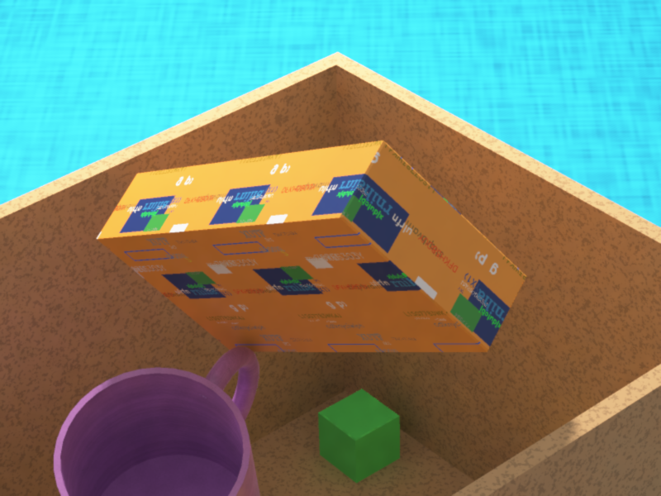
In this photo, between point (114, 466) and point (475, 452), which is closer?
point (114, 466)

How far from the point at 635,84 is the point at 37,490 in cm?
60.9

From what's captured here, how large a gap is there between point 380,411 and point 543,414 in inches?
4.38

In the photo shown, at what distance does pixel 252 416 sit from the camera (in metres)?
1.140

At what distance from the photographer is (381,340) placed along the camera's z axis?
2.871 feet

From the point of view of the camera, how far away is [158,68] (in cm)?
150.7

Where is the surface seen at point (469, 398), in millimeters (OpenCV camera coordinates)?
(74, 80, 1091)

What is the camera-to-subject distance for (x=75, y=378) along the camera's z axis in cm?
103.3

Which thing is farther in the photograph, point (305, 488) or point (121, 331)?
point (305, 488)

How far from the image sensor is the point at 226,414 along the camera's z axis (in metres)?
0.929

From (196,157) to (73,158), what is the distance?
1.313ft

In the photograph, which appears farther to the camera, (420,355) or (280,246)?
(420,355)

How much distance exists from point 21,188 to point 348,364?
317 mm

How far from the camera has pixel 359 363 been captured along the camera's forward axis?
1.163 m

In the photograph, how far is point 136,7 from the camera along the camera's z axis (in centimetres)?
158.5

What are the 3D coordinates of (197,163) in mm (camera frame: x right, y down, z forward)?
(-67, -42, 1025)

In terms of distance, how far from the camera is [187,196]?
2.949 ft
